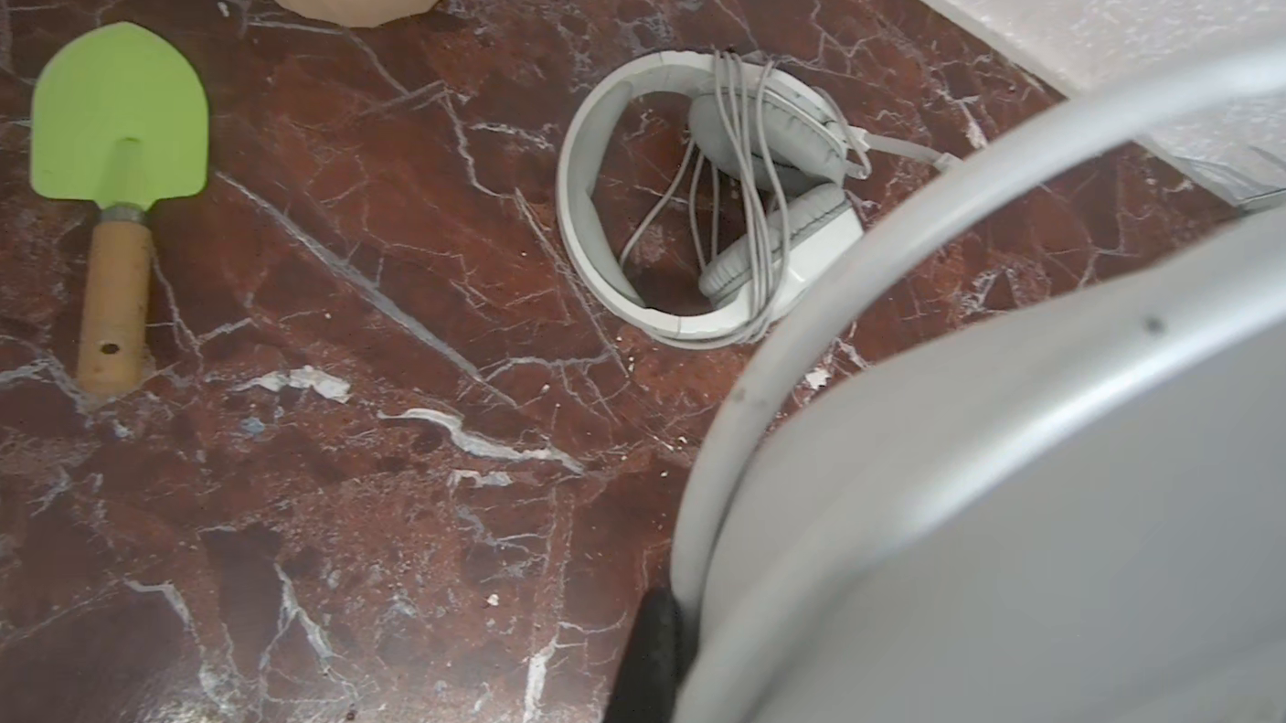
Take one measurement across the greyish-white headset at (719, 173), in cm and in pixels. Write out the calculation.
Actual size ≈ 18.8 cm
Edge pixels: (592, 289), (813, 89)
Size in pixels = √((813 - 592)² + (289 - 89)²) = 298 px
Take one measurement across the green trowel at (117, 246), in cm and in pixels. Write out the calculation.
Actual size ≈ 19.3 cm
Edge pixels: (114, 395), (122, 23)
Size in pixels = √((122 - 114)² + (395 - 23)²) = 372 px
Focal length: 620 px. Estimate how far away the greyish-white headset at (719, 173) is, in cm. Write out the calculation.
Distance from the camera = focal length · actual size / size in pixels = 620 · 18.8 / 298 = 39.1 cm
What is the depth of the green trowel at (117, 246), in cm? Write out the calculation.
Distance from the camera = focal length · actual size / size in pixels = 620 · 19.3 / 372 = 32.2 cm
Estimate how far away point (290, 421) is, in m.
0.344
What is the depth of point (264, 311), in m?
0.348
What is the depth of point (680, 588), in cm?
8.2
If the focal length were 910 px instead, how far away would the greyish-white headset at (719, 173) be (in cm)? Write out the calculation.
Distance from the camera = focal length · actual size / size in pixels = 910 · 18.8 / 298 = 57.4 cm
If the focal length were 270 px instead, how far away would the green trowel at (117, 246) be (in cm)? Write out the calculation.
Distance from the camera = focal length · actual size / size in pixels = 270 · 19.3 / 372 = 14.0 cm
